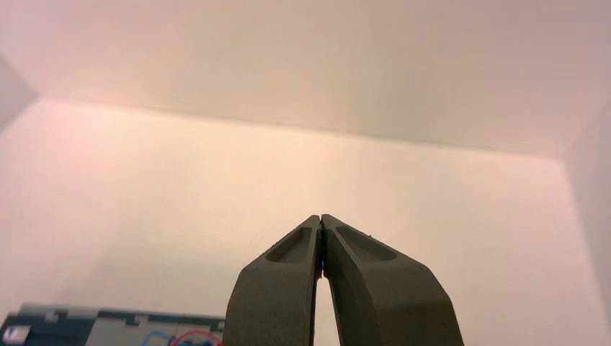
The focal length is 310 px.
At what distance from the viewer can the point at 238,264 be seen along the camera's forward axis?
0.39 meters

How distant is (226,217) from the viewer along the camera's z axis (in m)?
0.43

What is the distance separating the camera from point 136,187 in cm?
47.2

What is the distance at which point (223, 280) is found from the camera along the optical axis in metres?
0.38

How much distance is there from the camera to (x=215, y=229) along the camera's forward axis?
41.7 cm

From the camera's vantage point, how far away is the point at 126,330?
0.33 metres

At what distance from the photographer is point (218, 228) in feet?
1.37

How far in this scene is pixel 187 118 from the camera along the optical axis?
22.30 inches
